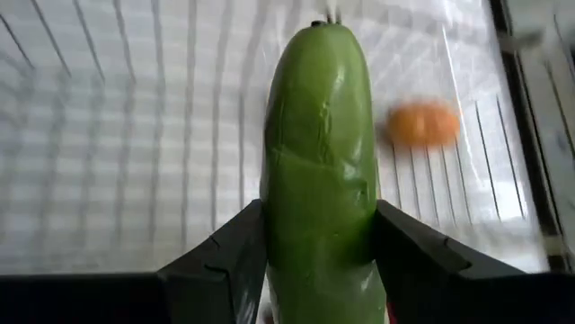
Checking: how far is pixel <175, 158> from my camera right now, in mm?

roughly 289 mm

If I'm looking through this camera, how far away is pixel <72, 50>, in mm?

roughly 283 mm

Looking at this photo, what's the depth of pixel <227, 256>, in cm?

roughly 6.4 cm

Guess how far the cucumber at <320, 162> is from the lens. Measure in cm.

roughly 8.6 cm

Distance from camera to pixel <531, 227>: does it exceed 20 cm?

yes

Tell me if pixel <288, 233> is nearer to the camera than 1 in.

no

